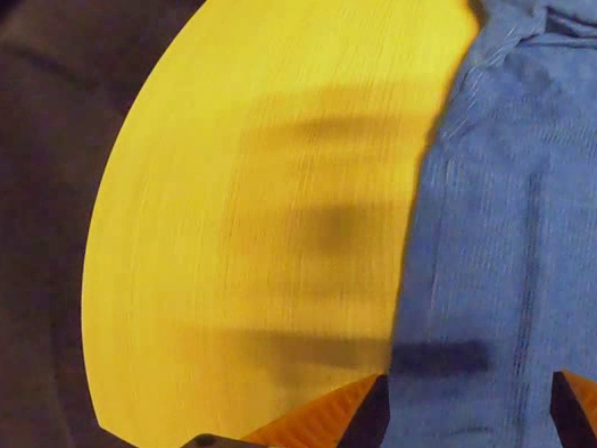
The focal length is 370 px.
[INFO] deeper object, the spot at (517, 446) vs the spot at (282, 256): the spot at (282, 256)
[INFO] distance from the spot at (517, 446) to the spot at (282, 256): 20.2 cm
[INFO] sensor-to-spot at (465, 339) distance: 17.3 cm
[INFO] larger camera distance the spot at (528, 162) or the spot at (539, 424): the spot at (528, 162)
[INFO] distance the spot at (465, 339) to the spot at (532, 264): 6.3 cm
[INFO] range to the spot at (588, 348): 13.9 cm
